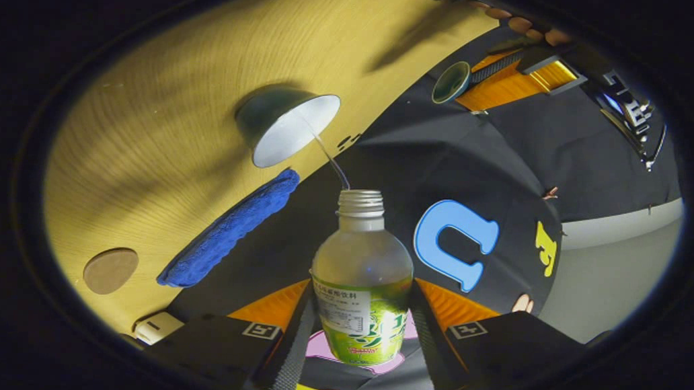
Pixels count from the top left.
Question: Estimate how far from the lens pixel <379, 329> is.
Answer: Pixel <379, 329> has a depth from the camera of 9.8 centimeters.

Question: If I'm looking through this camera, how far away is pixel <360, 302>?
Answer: The estimated depth of pixel <360, 302> from the camera is 9.9 centimeters.

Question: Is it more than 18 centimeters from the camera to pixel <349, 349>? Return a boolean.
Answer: false

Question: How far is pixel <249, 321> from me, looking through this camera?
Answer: Along the camera's viewing axis, pixel <249, 321> is 7.1 centimeters out.

